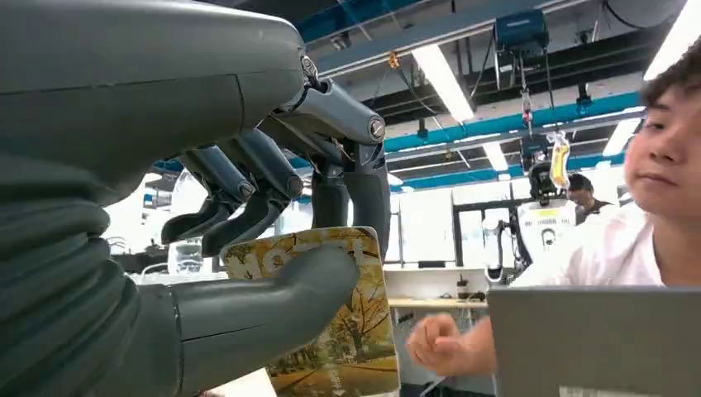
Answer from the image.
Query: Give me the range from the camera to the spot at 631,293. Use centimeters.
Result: 21.0
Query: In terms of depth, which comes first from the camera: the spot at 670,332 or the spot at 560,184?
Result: spot at 670,332
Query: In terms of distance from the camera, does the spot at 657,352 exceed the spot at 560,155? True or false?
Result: False.
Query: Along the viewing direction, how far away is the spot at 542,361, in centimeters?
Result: 24.6
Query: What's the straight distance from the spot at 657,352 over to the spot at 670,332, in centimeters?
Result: 1.6
